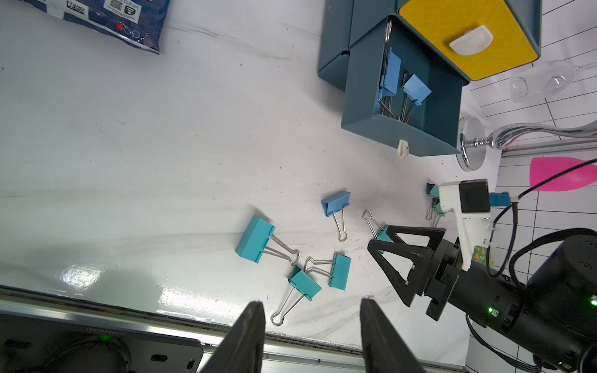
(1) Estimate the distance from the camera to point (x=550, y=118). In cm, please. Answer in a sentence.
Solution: It's about 64.6 cm away.
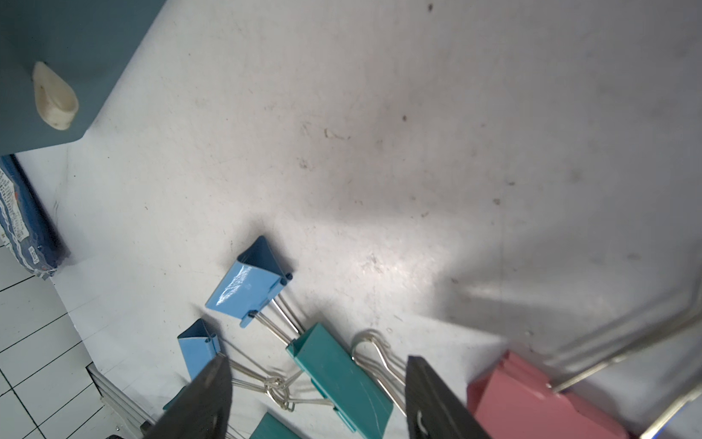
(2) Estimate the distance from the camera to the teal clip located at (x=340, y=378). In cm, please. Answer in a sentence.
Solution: It's about 12.9 cm away.
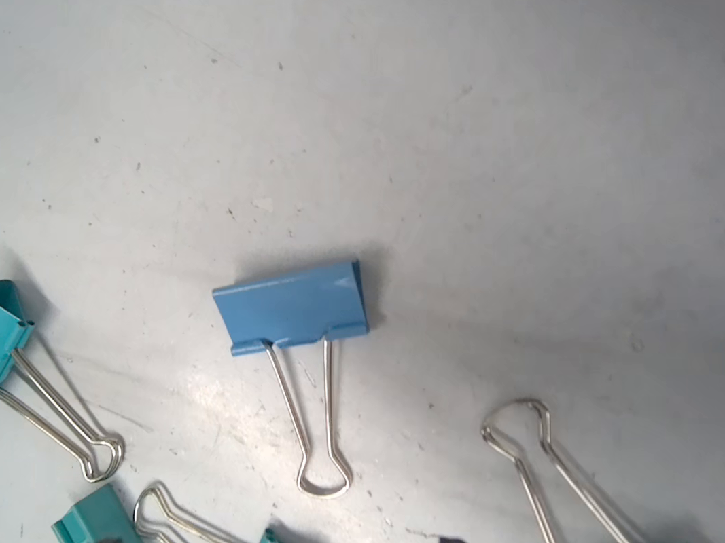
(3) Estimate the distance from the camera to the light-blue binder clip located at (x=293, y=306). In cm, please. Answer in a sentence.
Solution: It's about 15.7 cm away.
